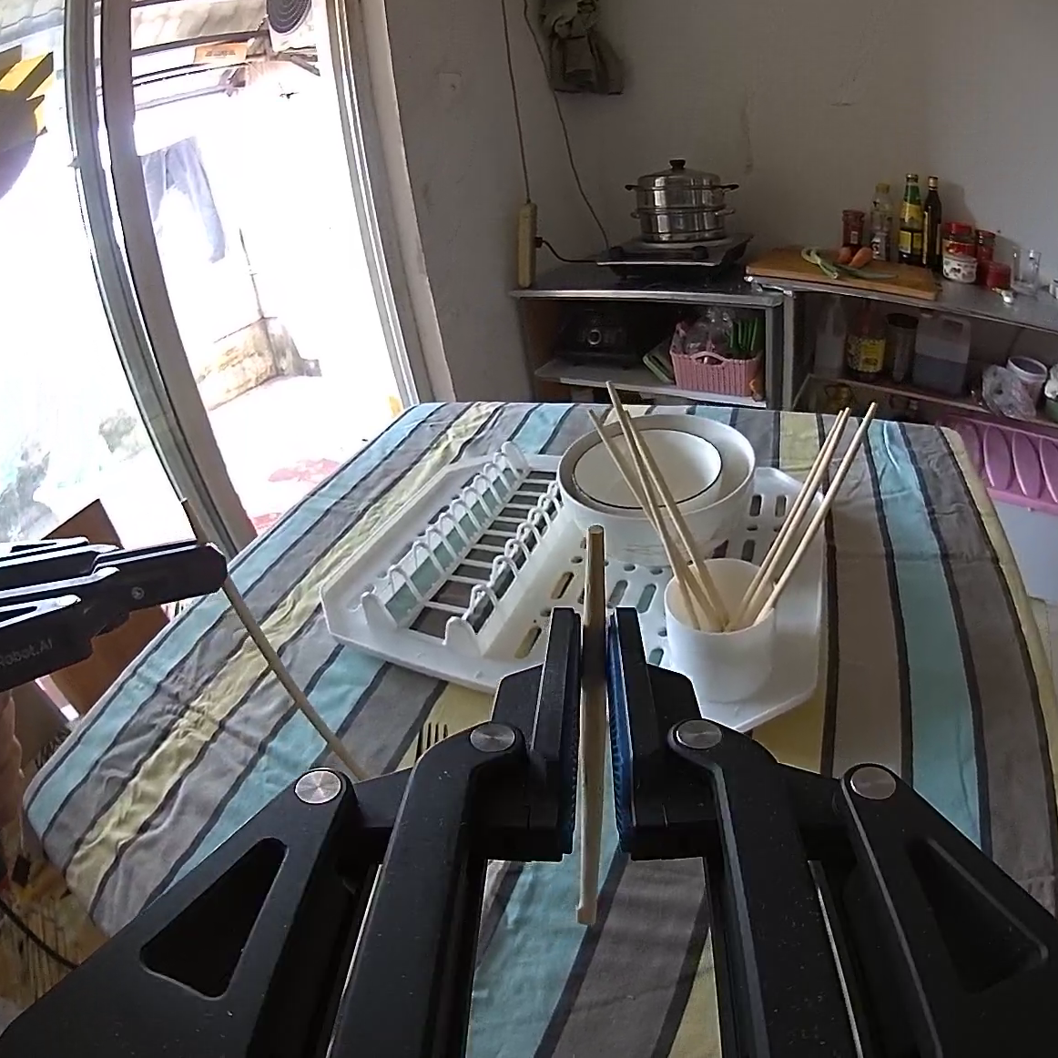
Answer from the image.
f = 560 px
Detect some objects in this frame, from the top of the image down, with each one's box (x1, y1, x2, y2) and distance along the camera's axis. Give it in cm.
- dark glass bottle: [899, 174, 924, 265]; 122.7 cm
- dark glass bottle: [922, 176, 942, 275]; 115.9 cm
- wooden cutting board: [746, 247, 940, 300]; 120.7 cm
- pink plastic basket: [670, 351, 763, 397]; 134.8 cm
- white plastic cup: [1007, 356, 1049, 407]; 112.8 cm
- white bowl: [557, 413, 756, 565]; 37.8 cm
- white bowl: [573, 428, 722, 513]; 45.8 cm
- white dish rack: [320, 443, 825, 729]; 44.9 cm
- white plastic cup: [665, 558, 776, 703]; 29.9 cm

